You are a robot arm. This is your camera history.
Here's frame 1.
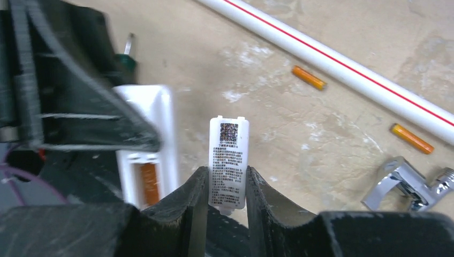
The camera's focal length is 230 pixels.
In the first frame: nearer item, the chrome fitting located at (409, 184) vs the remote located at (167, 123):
remote
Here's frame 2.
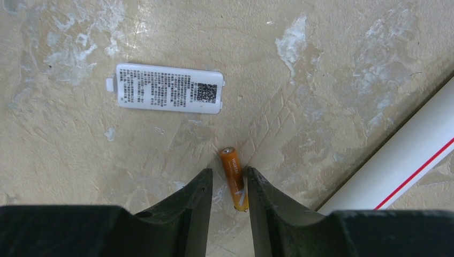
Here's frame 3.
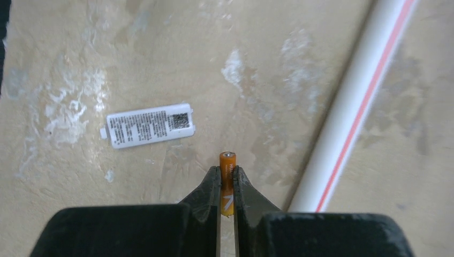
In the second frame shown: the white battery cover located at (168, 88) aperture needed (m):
0.023
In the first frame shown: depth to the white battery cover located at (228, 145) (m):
0.138
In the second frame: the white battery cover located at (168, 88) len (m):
0.056
